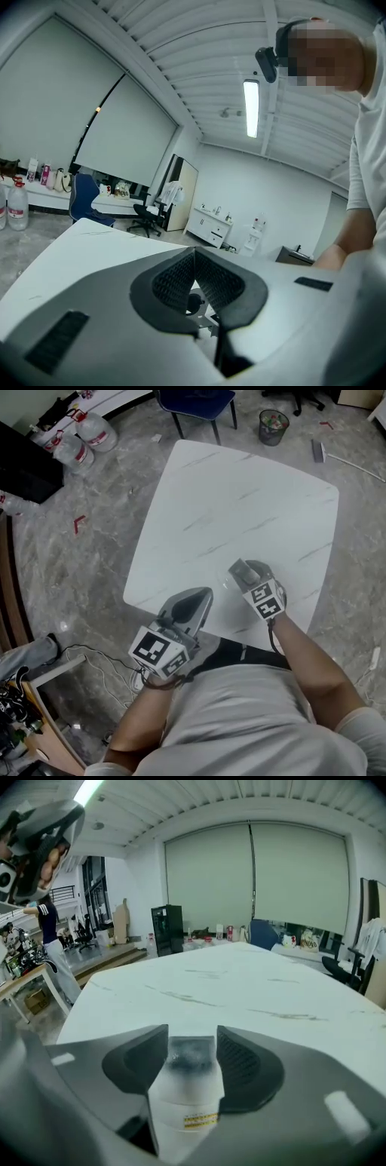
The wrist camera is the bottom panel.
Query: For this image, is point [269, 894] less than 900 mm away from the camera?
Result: no
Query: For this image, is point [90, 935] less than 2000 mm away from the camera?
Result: no
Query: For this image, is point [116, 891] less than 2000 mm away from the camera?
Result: no
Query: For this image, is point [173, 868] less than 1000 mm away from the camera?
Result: no
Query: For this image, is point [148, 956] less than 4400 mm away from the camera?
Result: yes
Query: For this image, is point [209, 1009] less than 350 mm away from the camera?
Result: yes
